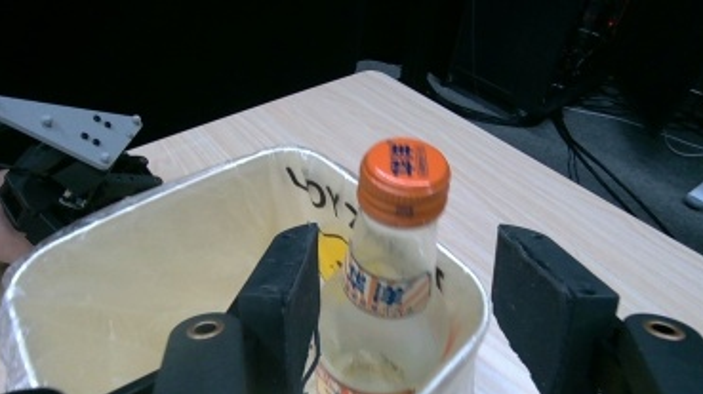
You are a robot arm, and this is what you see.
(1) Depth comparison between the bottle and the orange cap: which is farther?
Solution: The bottle.
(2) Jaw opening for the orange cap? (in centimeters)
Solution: 2.6cm.
